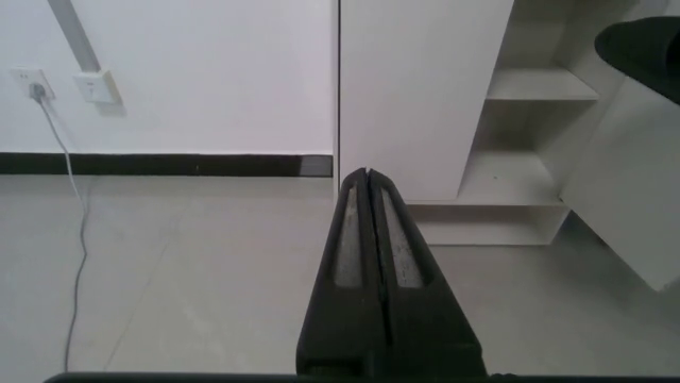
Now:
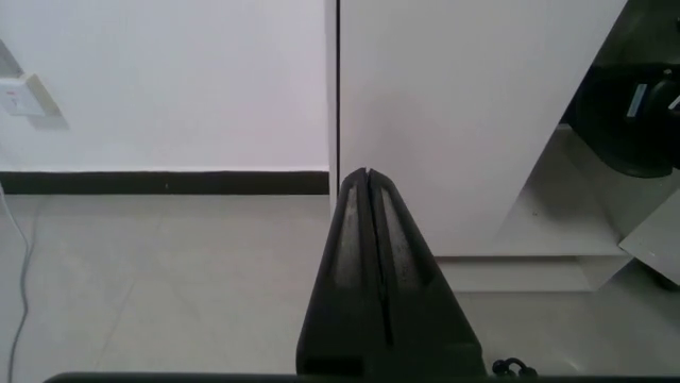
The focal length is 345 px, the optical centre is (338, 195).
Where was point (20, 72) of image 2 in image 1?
[99, 68]
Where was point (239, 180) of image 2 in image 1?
[258, 161]
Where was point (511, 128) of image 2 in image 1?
[456, 91]
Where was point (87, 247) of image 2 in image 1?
[132, 211]
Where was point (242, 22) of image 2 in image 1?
[270, 33]
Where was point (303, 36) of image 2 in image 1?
[314, 43]
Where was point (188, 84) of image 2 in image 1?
[225, 80]
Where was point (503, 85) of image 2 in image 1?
[446, 59]
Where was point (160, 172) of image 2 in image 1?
[194, 154]
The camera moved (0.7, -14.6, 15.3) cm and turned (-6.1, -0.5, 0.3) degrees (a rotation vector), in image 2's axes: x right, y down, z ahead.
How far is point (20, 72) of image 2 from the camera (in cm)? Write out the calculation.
Match in image 1: (99, 68)
Lens distortion: small
Corrected for the turn = (99, 68) rotated by (6.1, 0.5, -0.3) degrees = (92, 27)
Shift in x = 92 - 20 = 72 px
Pixels from centre = 92 - 338 = -246 px
Depth = (focal length * move right - pixels from centre * move ahead) / shift = (345 * 0.7 - (-246) * 15.3) / 72 = (241.5 - (-3763.8)) / 72 = 4005.3 / 72 = 55.6 cm
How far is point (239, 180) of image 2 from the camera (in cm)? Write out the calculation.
Match in image 1: (258, 161)
Lens distortion: small
Corrected for the turn = (258, 161) rotated by (6.1, 0.5, -0.3) degrees = (260, 124)
Shift in y = 124 - 180 = -56 px
Pixels from centre = 124 - 195 = -71 px
Depth = (focal length * move down - pixels from centre * move ahead) / shift = (345 * (-14.6) - (-71) * 15.3) / (-56) = (-5037 - (-1086.3)) / (-56) = -3950.7 / (-56) = 70.5 cm
